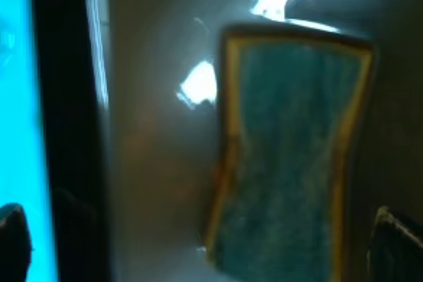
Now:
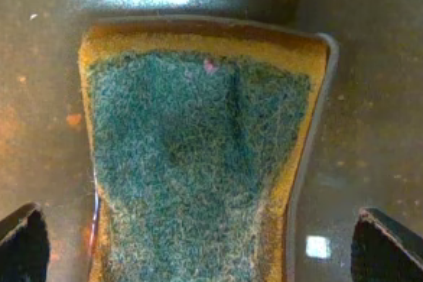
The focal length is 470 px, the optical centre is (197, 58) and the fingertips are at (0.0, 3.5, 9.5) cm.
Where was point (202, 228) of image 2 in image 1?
[298, 146]
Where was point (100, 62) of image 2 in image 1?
[244, 46]
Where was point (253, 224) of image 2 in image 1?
[327, 151]
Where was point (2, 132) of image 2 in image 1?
[167, 97]
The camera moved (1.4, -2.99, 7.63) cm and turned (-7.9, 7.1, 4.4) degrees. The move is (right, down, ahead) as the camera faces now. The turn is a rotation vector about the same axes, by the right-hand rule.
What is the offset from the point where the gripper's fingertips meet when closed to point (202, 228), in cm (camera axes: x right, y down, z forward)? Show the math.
Match in image 1: (298, 146)
Lens distortion: small
Without the rotation = (298, 146) rotated by (7.9, -7.1, -4.4) degrees = (241, 74)
Shift in y = 74 - 228 = -154 px
Pixels from centre = 74 - 58 = 16 px
Depth = (focal length * move down - pixels from centre * move ahead) / shift = (470 * (-2.99) - 16 * 7.63) / (-154) = (-1405.3 - 122.08) / (-154) = -1527.38 / (-154) = 9.9 cm
Right of the camera = (x - centre x) * depth / focal length = (202 - 197) * 9.9 / 470 = 0.1 cm
Down from the camera = (y - centre y) * depth / focal length = (228 - 58) * 9.9 / 470 = 3.6 cm
From the fingertips = (right, down, depth) - fingertips = (0.1, 3.6, 9.9) - (0.0, 3.5, 9.5) = (0.1, 0.1, 0.4) cm
If I closed now, would that point be between the fingertips? yes
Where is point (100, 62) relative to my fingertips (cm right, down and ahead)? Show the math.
Match in image 1: (244, 46)
Lens distortion: small
Without the rotation = (244, 46) rotated by (7.9, -7.1, -4.4) degrees = (182, -21)
Shift in y = -21 - 62 = -83 px
Pixels from centre = -21 - 58 = -79 px
Depth = (focal length * move down - pixels from centre * move ahead) / shift = (470 * (-2.99) - (-79) * 7.63) / (-83) = (-1405.3 - (-602.77)) / (-83) = -802.53 / (-83) = 9.7 cm
Right of the camera = (x - centre x) * depth / focal length = (100 - 197) * 9.7 / 470 = -2.0 cm
Down from the camera = (y - centre y) * depth / focal length = (62 - 58) * 9.7 / 470 = 0.1 cm
From the fingertips = (right, down, depth) - fingertips = (-2.0, 0.1, 9.7) - (0.0, 3.5, 9.5) = (-2.0, -3.4, 0.2) cm
If I closed now, would that point be between the fingertips? no
